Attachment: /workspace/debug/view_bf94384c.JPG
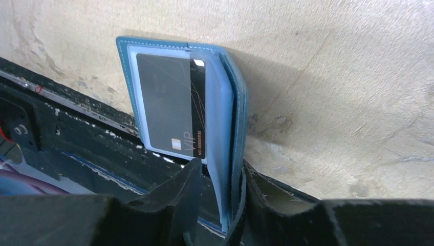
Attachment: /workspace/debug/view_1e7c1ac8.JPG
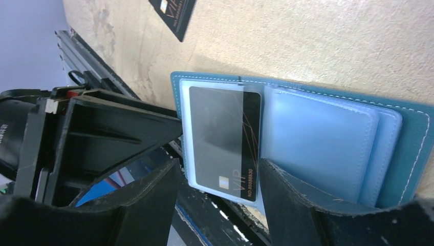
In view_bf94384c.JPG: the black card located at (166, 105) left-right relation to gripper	left
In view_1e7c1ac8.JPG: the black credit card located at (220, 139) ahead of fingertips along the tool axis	23 millimetres
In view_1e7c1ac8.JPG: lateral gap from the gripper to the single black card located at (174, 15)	38 millimetres left
